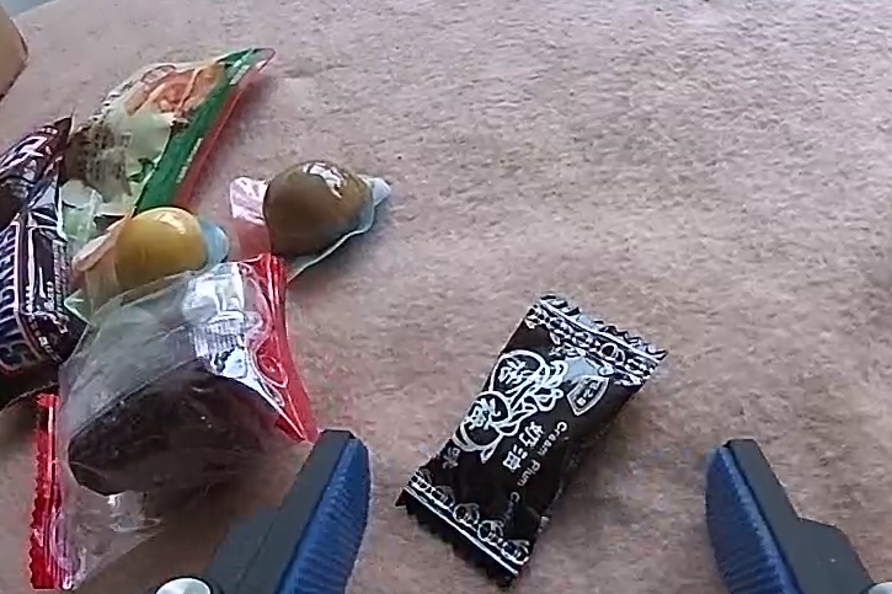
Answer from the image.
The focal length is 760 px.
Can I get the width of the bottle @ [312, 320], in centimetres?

Bottle not visible

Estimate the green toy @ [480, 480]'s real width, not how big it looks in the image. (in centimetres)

Green toy not visible

